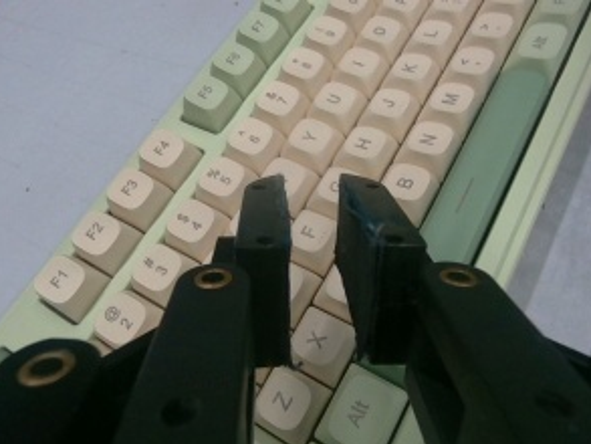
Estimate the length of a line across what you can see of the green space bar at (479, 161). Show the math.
True span ~ 1.7 cm
Edges: (461, 152), (509, 176)
Apparent span = sqrt((509 - 461)**2 + (176 - 152)**2) = 54 px
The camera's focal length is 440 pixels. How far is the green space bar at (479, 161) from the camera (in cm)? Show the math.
Depth = focal length * true span / apparent span = 440 * 1.7 / 54 = 13.9 cm
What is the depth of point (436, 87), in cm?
15.8
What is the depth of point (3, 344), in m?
0.14
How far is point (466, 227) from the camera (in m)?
0.13
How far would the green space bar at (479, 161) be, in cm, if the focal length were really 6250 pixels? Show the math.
Depth = focal length * true span / apparent span = 6250 * 1.7 / 54 = 196.8 cm
